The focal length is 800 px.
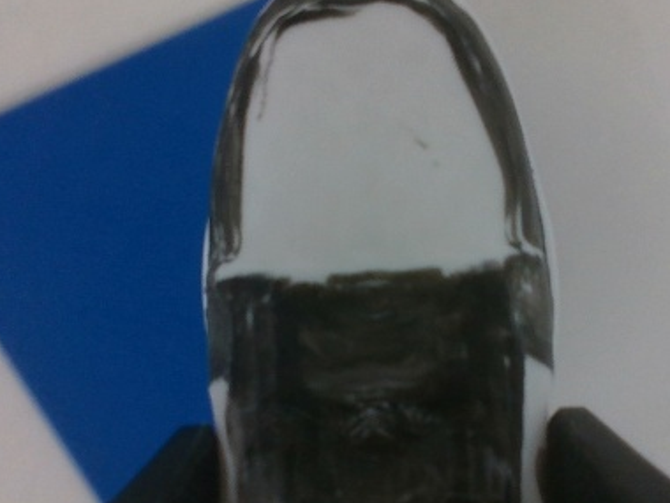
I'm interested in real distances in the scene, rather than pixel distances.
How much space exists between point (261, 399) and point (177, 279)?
0.257 feet

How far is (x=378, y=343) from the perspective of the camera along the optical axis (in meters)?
0.089

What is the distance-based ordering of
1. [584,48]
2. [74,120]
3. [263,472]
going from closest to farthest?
[263,472] < [74,120] < [584,48]

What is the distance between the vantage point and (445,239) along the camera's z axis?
0.305ft

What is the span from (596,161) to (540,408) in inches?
2.30

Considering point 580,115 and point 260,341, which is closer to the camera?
point 260,341

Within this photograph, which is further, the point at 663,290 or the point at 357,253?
the point at 663,290

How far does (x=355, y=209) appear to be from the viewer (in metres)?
0.093

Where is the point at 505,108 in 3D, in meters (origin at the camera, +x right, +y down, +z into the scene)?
(0.038, -0.032, 0.177)

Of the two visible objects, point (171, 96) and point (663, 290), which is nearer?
point (171, 96)

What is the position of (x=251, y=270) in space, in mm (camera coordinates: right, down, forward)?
(-10, 2, 93)

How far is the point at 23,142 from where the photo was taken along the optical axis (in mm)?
155

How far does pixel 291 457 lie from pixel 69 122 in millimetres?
97

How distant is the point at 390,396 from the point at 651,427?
5.17 inches

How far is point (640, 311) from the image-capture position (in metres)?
0.189

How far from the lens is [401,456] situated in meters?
0.085

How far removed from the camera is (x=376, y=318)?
0.293 feet

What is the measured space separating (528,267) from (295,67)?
9.8 centimetres

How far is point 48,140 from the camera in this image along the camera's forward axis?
0.156m

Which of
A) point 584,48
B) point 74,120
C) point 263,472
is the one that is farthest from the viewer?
point 584,48

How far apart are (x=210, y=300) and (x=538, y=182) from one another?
0.101 meters

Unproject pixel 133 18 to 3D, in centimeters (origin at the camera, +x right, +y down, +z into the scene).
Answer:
(-3.9, -4.5, 15.8)

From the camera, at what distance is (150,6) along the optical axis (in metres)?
0.159
